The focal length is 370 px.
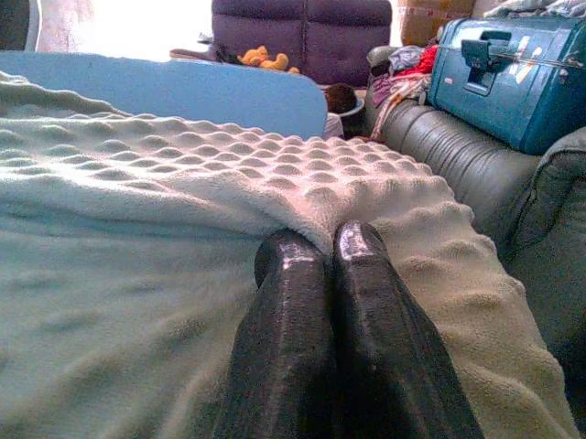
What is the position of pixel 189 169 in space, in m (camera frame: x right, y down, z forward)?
(-0.039, -0.018, 0.140)

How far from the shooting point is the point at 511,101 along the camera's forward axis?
79.3cm

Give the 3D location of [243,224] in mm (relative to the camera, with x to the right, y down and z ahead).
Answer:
(-14, 2, 105)

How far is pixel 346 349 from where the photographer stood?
62 mm

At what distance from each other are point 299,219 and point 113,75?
0.359 m

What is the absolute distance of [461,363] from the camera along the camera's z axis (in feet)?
0.286

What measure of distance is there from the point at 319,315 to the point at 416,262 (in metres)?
0.062

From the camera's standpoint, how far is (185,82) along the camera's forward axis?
37.4 centimetres

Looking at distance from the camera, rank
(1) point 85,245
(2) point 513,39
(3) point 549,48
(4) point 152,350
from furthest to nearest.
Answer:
1. (2) point 513,39
2. (3) point 549,48
3. (1) point 85,245
4. (4) point 152,350

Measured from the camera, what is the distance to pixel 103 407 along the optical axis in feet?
0.239

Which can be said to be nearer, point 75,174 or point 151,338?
point 151,338

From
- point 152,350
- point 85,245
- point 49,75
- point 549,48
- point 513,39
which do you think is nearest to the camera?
point 152,350

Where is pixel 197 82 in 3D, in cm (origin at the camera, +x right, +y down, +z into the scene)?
(-9.6, -13.5, 37.4)

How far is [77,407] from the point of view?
7.2 cm

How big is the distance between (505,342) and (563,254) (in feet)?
2.237

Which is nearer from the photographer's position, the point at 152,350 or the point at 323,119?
the point at 152,350

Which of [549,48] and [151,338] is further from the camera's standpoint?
[549,48]

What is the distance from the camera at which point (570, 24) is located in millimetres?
671

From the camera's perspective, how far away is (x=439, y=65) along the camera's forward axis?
1.113 meters

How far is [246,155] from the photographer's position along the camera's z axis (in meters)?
0.180

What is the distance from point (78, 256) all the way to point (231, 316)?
0.155 ft

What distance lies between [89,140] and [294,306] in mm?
143

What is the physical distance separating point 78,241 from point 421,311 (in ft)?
0.308
